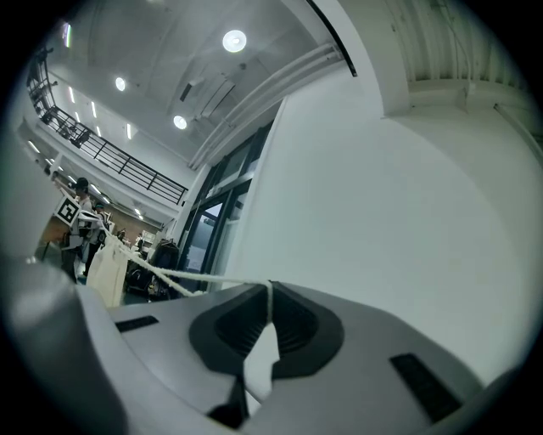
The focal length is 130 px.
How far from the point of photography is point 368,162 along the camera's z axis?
56.0cm

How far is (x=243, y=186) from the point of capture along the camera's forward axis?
6.543 feet

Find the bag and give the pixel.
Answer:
(106,268)

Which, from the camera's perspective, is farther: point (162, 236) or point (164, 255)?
point (162, 236)

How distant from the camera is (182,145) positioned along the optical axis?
14.029 feet

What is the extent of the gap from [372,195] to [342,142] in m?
0.467

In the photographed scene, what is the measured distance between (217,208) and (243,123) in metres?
2.466

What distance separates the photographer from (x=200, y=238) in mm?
2954

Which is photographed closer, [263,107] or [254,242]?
[254,242]

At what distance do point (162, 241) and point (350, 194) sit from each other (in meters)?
3.811

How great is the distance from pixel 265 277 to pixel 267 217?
0.384m

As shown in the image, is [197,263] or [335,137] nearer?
[335,137]

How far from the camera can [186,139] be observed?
4.143 metres

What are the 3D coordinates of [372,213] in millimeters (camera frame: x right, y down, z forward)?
(417, -24, 473)

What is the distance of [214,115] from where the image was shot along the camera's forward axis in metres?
3.342

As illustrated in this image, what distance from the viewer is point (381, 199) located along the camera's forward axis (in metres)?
0.465

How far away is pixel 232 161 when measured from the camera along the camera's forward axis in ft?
11.626

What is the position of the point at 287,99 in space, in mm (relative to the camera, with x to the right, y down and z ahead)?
(242, -2307, 1943)
